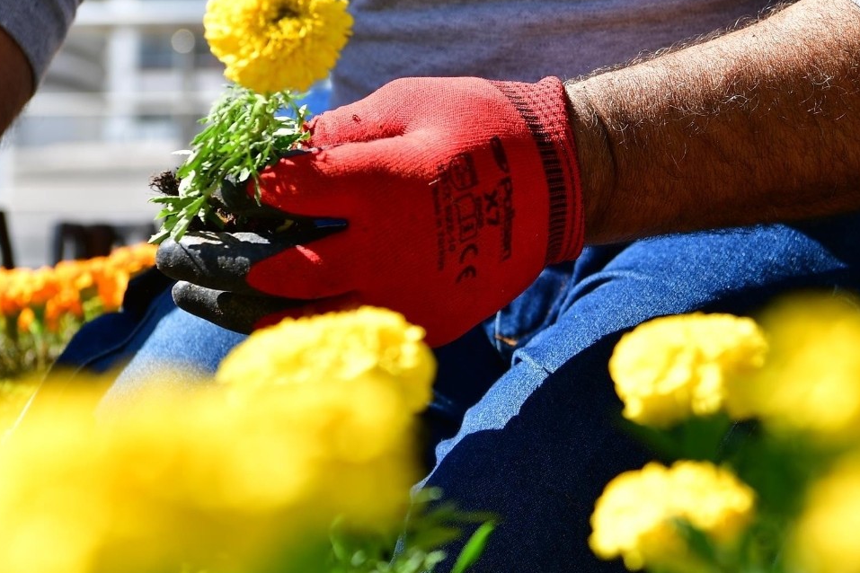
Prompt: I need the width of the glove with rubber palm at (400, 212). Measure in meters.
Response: ~0.103 m.

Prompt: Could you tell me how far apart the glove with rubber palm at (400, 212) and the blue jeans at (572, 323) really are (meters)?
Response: ~0.187 m.

